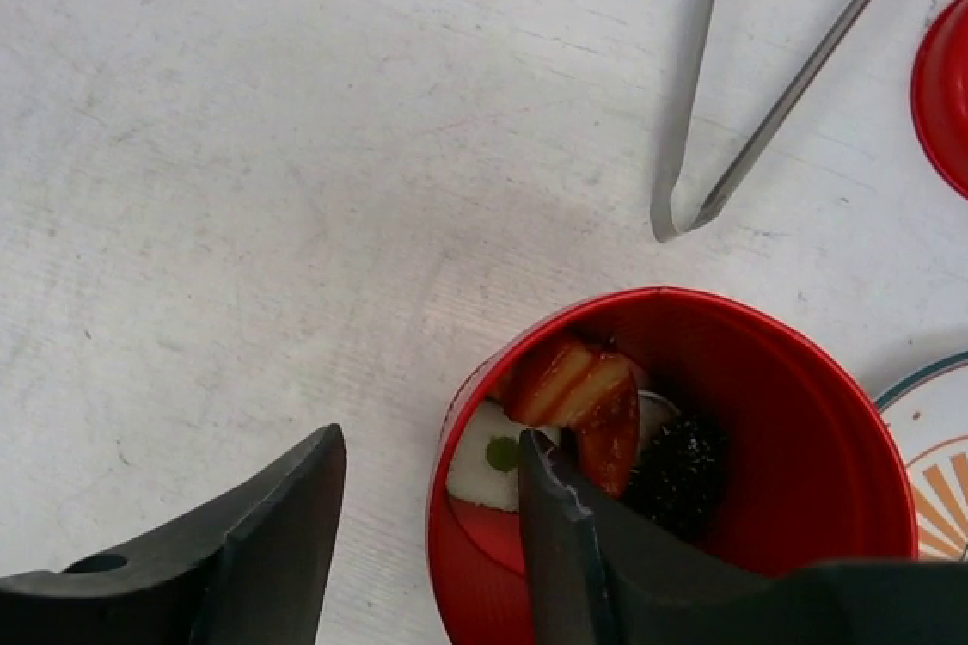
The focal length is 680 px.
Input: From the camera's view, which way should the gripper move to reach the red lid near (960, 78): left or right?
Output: right
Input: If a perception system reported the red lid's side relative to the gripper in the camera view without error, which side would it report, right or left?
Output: right
